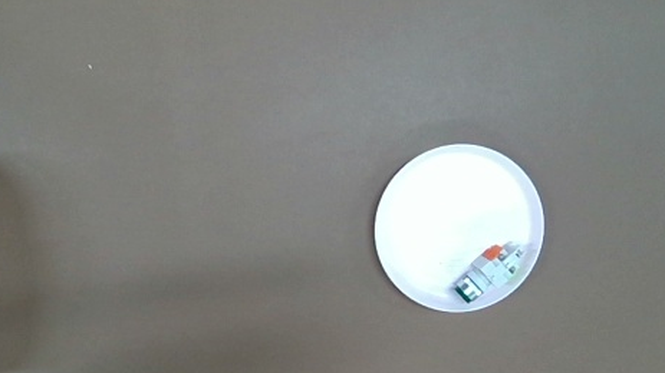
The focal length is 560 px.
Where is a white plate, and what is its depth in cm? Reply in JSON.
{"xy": [460, 201], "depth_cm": 61.4}
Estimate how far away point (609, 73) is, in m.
0.595
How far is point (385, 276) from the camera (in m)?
0.633
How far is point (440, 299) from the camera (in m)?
0.624
